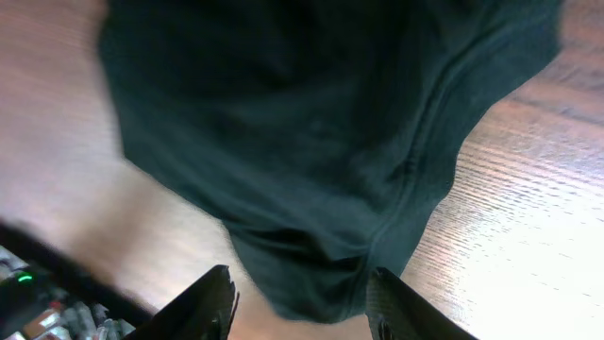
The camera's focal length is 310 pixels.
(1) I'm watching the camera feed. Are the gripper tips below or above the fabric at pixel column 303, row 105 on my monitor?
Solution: below
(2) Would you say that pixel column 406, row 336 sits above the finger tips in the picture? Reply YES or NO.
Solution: NO
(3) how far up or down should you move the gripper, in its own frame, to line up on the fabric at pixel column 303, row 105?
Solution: up: 1.6 in
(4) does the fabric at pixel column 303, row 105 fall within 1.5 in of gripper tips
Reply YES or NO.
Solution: NO
